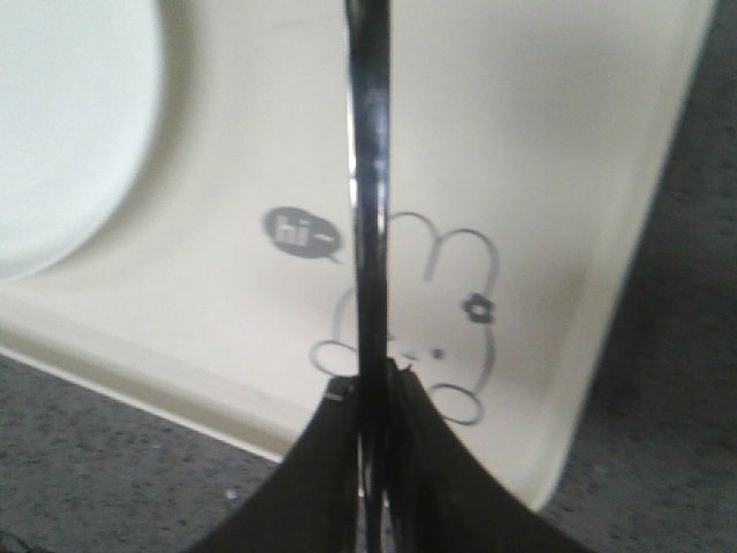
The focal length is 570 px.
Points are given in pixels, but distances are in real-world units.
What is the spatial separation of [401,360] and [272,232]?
2.78 inches

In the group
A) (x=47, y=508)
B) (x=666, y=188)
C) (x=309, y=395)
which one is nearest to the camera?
(x=666, y=188)

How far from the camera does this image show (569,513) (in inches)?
8.50

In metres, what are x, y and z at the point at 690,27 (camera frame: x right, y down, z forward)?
(0.109, -0.079, 0.192)

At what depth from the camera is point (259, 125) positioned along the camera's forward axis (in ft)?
0.716

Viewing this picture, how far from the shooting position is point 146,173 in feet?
0.740

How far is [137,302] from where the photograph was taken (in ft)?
0.768

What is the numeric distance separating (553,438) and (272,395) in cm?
10.8

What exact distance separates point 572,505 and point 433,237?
11.4 centimetres

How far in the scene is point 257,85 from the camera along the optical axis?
21.7cm

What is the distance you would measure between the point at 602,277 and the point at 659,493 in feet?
0.276

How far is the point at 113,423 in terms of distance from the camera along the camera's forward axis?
9.56 inches

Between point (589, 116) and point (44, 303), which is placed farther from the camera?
point (44, 303)

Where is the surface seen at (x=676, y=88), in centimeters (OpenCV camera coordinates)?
(10.6, -5.9, 19.4)

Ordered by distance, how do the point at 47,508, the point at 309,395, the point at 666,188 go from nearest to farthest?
1. the point at 666,188
2. the point at 309,395
3. the point at 47,508

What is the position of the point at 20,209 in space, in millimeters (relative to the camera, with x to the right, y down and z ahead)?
(-141, -22, 234)

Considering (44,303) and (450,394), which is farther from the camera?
(44,303)

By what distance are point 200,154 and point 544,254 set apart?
0.447 ft

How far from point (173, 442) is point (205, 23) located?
0.169 metres

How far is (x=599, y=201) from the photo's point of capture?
0.203 m

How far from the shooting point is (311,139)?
0.711 feet

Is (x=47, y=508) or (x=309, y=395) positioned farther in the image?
(x=47, y=508)

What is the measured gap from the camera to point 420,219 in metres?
0.214
